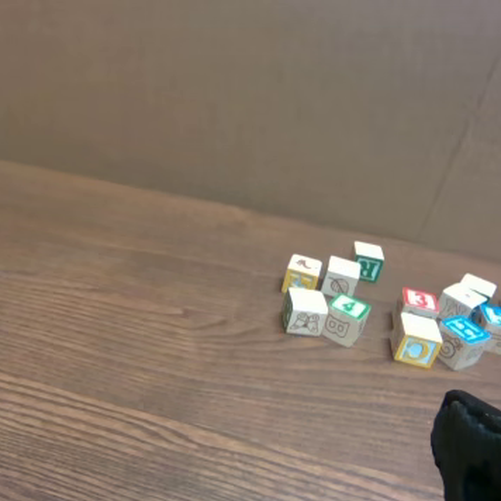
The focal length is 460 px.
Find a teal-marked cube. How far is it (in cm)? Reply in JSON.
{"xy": [368, 252], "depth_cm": 48.5}
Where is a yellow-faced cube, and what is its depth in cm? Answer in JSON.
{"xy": [415, 339], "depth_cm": 37.2}
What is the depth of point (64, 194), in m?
0.600
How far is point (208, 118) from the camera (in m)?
0.611
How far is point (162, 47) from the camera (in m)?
0.585
